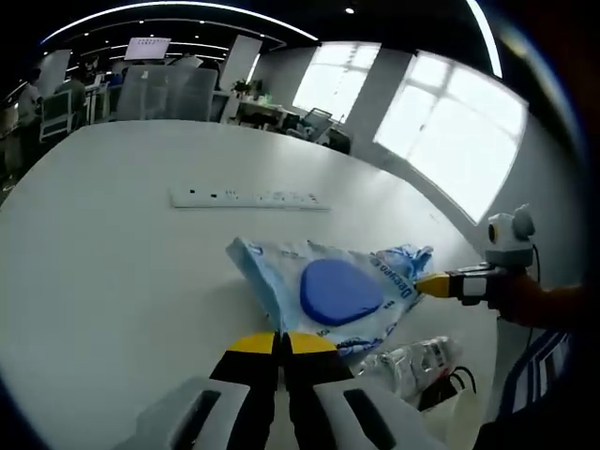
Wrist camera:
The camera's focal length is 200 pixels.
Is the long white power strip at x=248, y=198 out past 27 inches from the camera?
no
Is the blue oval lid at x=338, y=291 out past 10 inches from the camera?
no
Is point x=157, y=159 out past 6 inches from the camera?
yes
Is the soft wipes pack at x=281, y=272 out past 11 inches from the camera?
no
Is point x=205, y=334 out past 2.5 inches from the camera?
yes
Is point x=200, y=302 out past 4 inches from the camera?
yes
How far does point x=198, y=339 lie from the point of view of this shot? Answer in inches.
5.2 inches
